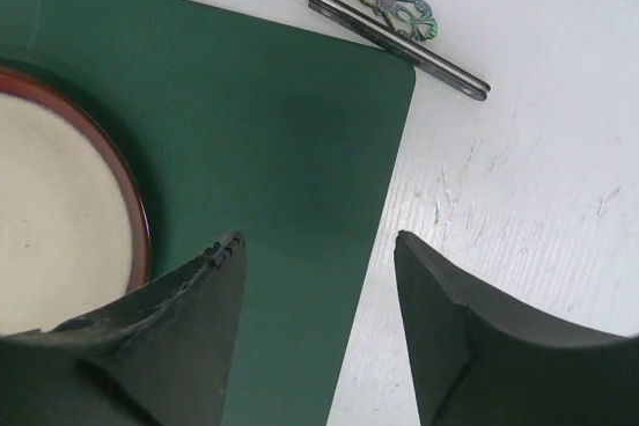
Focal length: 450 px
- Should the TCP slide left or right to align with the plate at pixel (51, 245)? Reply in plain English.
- left
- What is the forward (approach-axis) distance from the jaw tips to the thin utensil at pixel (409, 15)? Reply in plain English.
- Roughly 0.160 m.
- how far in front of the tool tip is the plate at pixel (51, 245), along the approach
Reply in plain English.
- I'd say 0.060 m.
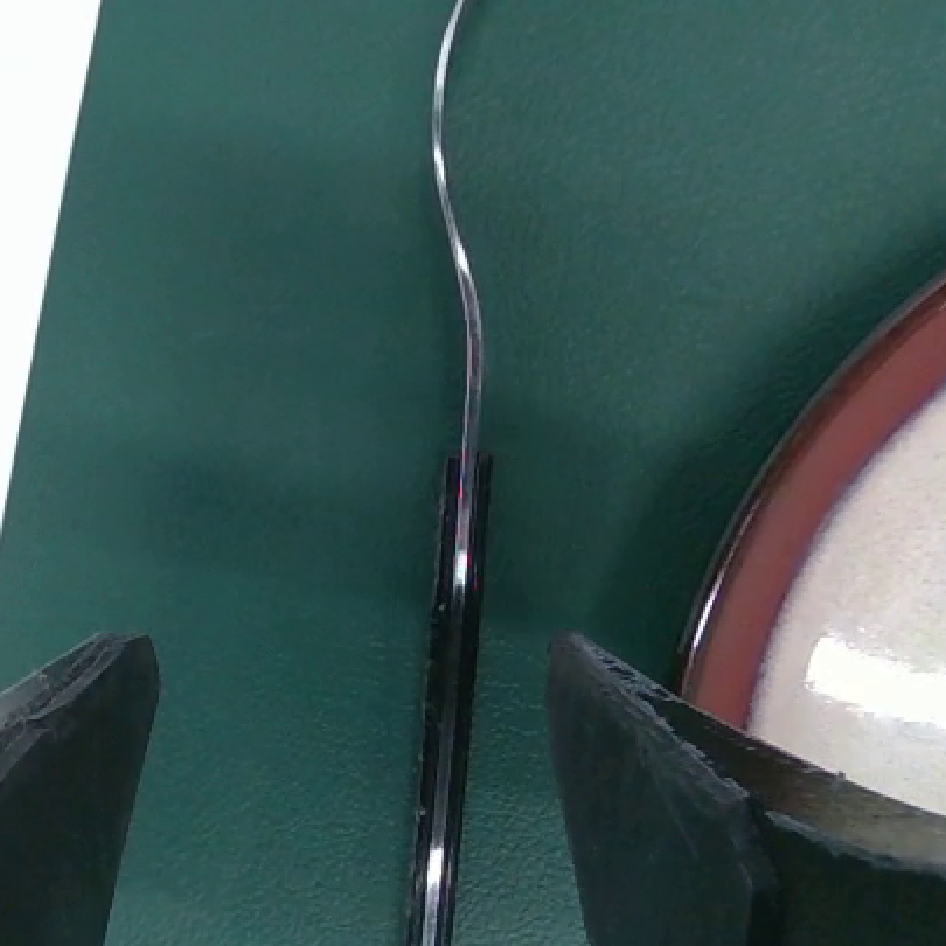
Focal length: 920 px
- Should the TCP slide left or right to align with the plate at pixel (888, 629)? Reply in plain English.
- right
